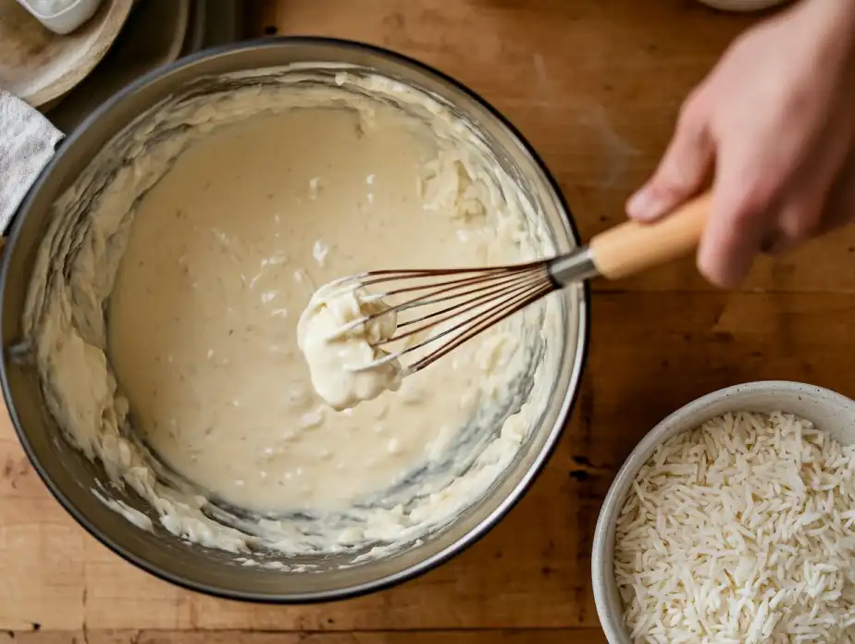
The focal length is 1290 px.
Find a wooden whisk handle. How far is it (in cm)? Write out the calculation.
Position in the image: (650, 241)
Edges: (595, 264), (709, 212)
Span in pixels = √((709 − 595)² + (264 − 212)²) = 125 px
True span ≈ 5.1 cm
Depth = focal length × true span ÷ span in pixels = 1290 × 5.1 ÷ 125 = 52.6 cm
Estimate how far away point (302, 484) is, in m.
0.681
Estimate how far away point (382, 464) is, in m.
0.680
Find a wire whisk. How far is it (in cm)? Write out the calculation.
Position in the image: (509, 288)
Edges: (340, 332), (703, 224)
Span in pixels = √((703 − 340)² + (332 − 224)²) = 379 px
True span ≈ 17.8 cm
Depth = focal length × true span ÷ span in pixels = 1290 × 17.8 ÷ 379 = 60.6 cm
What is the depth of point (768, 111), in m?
0.489
